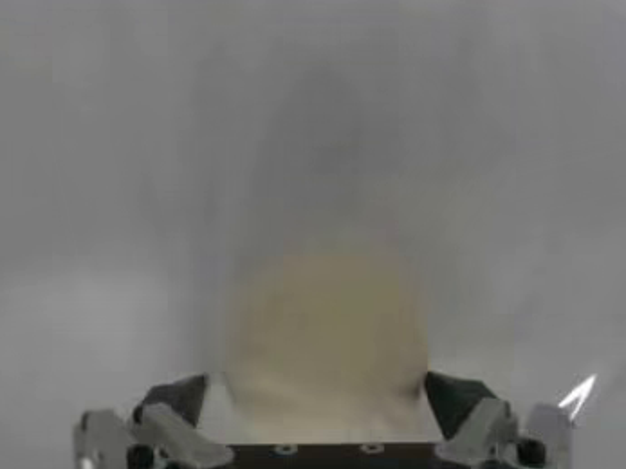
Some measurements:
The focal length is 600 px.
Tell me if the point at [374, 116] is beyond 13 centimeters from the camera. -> yes
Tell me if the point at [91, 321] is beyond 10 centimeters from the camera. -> yes
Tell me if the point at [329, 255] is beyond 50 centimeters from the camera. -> no
